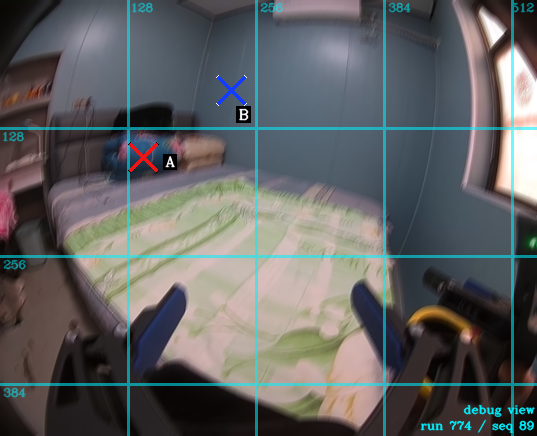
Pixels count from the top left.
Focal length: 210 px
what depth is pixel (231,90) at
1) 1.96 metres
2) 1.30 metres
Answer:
1)
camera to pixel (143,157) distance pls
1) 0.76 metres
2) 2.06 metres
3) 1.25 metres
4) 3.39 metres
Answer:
3)
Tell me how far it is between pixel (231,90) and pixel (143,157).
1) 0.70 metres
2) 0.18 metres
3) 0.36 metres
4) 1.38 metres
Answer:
4)
